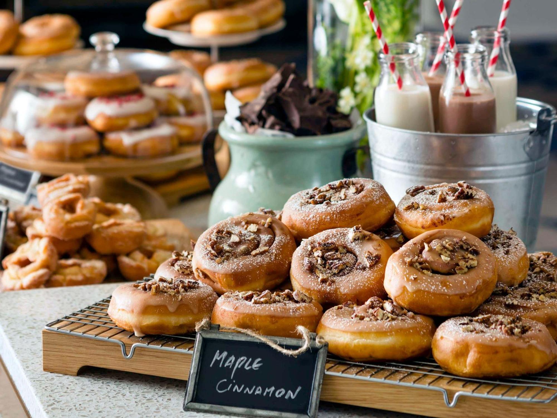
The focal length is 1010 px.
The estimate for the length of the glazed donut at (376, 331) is 8.8 cm.
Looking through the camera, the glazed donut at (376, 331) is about 75.8 cm away.
